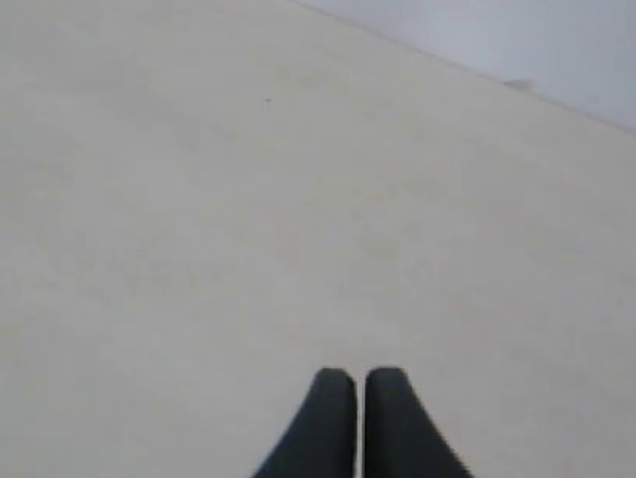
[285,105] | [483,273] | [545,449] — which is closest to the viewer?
[545,449]

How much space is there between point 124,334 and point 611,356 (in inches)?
10.11

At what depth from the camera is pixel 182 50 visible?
63.5 cm

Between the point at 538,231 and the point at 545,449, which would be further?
the point at 538,231

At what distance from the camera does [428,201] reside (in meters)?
0.505

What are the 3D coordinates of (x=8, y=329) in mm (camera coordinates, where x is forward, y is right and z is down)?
(399, -152, 45)

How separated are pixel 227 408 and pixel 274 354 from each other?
39 millimetres

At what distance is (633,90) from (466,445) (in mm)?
341

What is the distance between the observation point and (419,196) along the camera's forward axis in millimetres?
509

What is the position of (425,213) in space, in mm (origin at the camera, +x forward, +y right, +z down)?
(495, 69, -16)

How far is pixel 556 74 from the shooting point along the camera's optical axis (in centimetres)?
60.4

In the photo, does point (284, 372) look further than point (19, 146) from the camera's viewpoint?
No

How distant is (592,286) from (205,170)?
25.6cm

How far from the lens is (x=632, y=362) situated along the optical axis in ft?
1.344

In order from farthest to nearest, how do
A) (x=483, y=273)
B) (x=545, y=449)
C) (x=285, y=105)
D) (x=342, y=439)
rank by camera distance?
(x=285, y=105), (x=483, y=273), (x=545, y=449), (x=342, y=439)

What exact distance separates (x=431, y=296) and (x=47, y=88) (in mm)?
325

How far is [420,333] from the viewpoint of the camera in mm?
416

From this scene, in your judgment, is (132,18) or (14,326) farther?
(132,18)

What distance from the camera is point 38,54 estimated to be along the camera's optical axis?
0.611m

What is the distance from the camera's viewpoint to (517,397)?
0.387 meters

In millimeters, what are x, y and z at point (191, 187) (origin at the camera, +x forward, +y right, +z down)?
(497, -80, -33)

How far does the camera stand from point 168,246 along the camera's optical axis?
45.4 centimetres

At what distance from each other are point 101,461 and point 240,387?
7.0 cm
